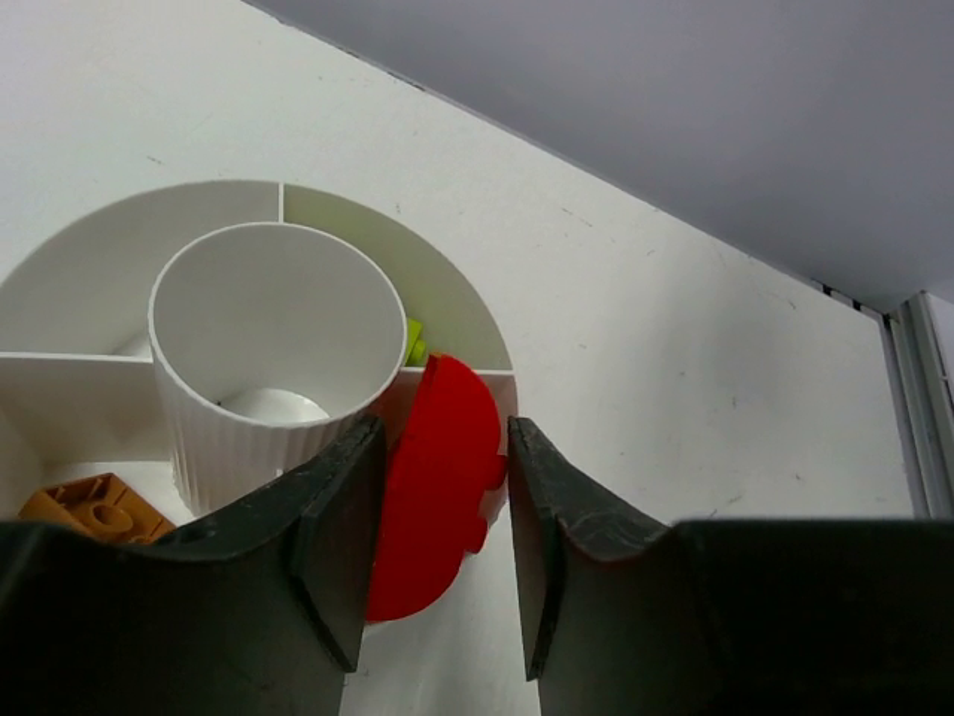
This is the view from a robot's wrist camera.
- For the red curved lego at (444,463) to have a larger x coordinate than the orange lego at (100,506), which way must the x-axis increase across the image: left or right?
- Right.
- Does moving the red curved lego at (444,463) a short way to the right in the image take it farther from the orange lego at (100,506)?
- Yes.
